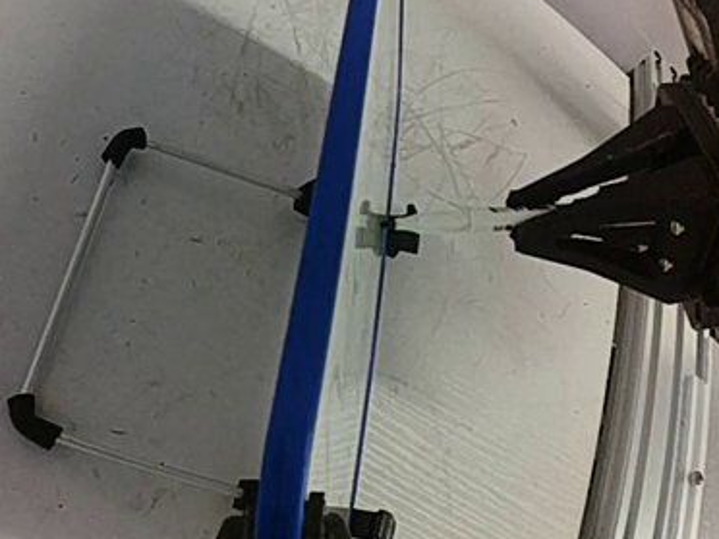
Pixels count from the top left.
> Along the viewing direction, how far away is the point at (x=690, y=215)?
Along the camera's viewing axis, the point at (x=690, y=215) is 22.7 cm out.
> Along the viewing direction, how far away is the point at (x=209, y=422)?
Along the camera's viewing axis, the point at (x=209, y=422) is 28.0 cm out.
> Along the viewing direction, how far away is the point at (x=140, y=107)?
Along the camera's viewing axis, the point at (x=140, y=107) is 32.5 cm out.
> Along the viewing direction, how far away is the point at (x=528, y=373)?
Along the camera's viewing axis, the point at (x=528, y=373) is 39.4 cm out.
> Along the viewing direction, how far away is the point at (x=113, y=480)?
Along the camera's viewing axis, the point at (x=113, y=480) is 24.7 cm out.
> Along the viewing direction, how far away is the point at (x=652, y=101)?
Along the camera's viewing axis, the point at (x=652, y=101) is 61.9 cm out.
